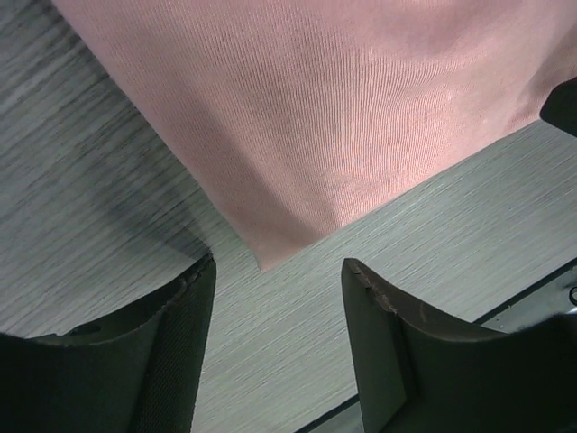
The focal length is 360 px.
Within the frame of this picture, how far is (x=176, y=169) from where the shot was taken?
119 mm

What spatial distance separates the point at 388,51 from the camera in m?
0.091

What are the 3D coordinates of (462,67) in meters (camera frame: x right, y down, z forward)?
(0.050, -0.044, 0.101)

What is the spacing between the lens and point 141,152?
111 mm

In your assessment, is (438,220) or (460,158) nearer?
(460,158)

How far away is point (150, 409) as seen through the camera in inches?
2.95

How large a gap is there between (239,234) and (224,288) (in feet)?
0.147

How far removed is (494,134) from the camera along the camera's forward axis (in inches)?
5.49

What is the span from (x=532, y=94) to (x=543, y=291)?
275 mm

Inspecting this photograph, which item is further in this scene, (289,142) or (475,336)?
(289,142)

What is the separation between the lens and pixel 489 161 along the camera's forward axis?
17.8cm

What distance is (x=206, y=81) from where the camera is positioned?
0.087 meters

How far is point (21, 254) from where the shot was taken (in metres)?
0.118

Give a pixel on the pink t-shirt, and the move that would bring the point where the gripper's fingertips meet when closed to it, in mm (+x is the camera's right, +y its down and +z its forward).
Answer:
(325, 117), offset (14, -47, -47)

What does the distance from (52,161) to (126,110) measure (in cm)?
2.7

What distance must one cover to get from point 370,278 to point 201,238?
6.8 cm

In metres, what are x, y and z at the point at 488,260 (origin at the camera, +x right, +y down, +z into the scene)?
(0.140, 0.029, 0.247)

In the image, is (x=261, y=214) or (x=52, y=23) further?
(x=261, y=214)
